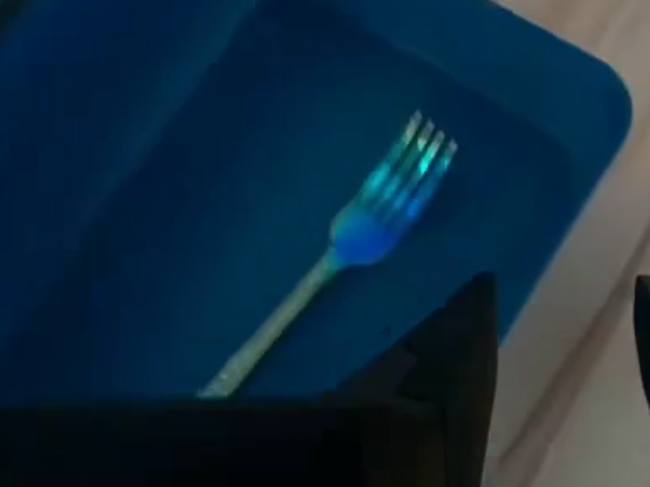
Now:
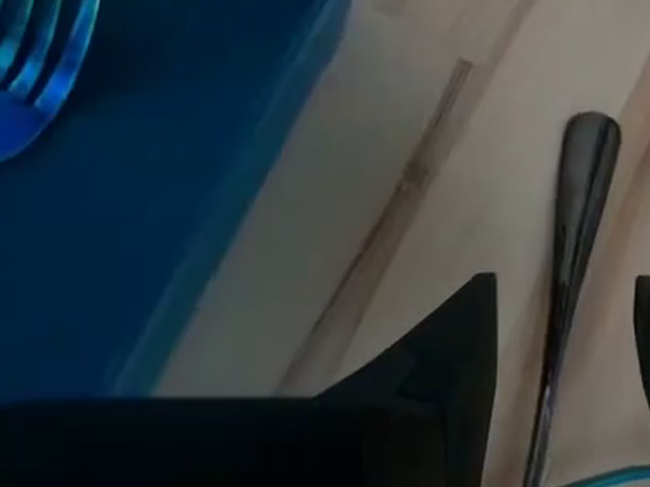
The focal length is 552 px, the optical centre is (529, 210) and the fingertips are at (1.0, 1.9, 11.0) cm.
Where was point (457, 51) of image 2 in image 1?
out of view
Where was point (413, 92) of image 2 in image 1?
[621, 229]
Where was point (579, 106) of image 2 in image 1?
out of view
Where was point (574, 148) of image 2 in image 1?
out of view
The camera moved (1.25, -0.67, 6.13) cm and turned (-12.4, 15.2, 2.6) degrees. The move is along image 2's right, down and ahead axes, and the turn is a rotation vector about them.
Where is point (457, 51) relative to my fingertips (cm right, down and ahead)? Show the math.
Match in image 1: out of view, so can't triangulate
Depth ≈ 16.7 cm
Right of the camera = (x − centre x) × depth ÷ focal length = (457 − 529) × 16.7 ÷ 552 = -2.2 cm
Down from the camera = (y − centre y) × depth ÷ focal length = (51 − 210) × 16.7 ÷ 552 = -4.8 cm
From the fingertips = (right, down, depth) − fingertips = (-2.2, -4.8, 16.7) − (1.0, 1.9, 11.0) = (-3.2, -6.7, 5.7) cm
Between the fingers? no
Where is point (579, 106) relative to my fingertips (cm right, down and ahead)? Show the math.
Match in image 1: out of view, so can't triangulate
Depth ≈ 17.8 cm
Right of the camera = (x − centre x) × depth ÷ focal length = (579 − 529) × 17.8 ÷ 552 = 1.6 cm
Down from the camera = (y − centre y) × depth ÷ focal length = (106 − 210) × 17.8 ÷ 552 = -3.4 cm
From the fingertips = (right, down, depth) − fingertips = (1.6, -3.4, 17.8) − (1.0, 1.9, 11.0) = (0.6, -5.3, 6.8) cm
Between the fingers? no
